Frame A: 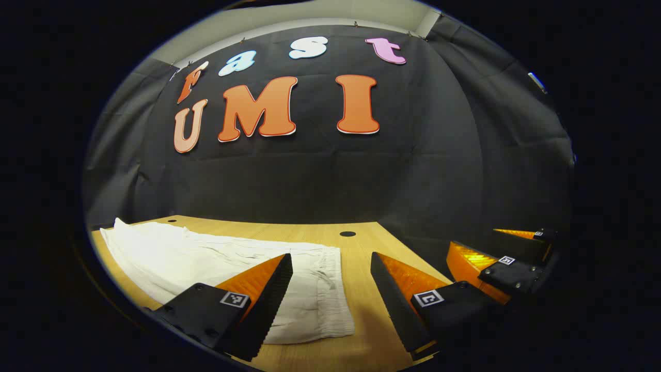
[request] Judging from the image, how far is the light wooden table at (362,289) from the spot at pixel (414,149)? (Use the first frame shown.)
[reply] 60.2 centimetres
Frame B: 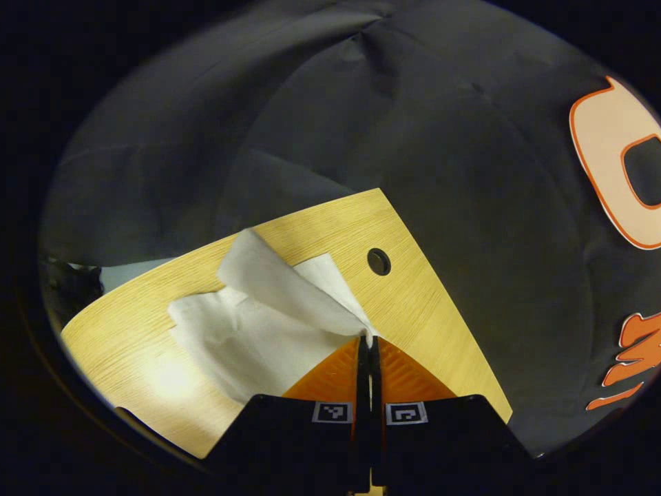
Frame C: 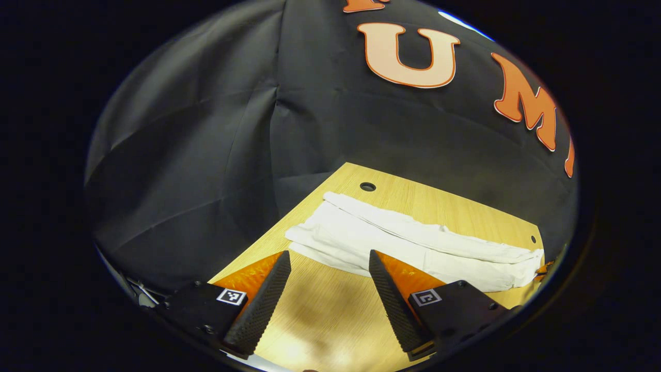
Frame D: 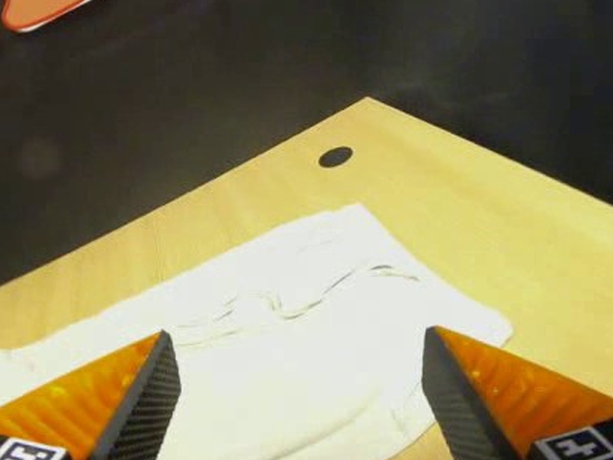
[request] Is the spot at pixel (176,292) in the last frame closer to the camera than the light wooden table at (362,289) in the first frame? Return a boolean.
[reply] false
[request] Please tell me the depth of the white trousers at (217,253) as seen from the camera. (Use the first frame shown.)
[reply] 32.9 centimetres
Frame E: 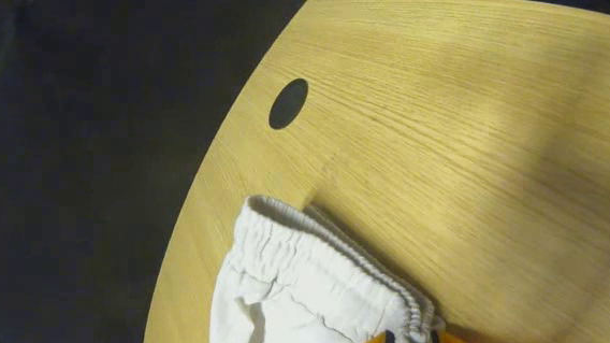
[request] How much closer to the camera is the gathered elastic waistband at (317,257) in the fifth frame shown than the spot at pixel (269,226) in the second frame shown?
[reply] 14.0 centimetres
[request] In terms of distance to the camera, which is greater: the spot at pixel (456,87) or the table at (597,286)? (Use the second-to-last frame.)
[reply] the spot at pixel (456,87)
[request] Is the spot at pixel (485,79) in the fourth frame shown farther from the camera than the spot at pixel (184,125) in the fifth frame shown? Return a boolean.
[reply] true
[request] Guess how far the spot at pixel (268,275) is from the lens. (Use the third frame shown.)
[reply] 8.7 centimetres
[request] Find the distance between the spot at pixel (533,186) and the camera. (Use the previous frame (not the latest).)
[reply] 48.3 centimetres
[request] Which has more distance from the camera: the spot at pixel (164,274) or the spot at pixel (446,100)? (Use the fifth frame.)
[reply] the spot at pixel (164,274)
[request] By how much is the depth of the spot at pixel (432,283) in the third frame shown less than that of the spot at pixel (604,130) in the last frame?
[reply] 2.7 centimetres
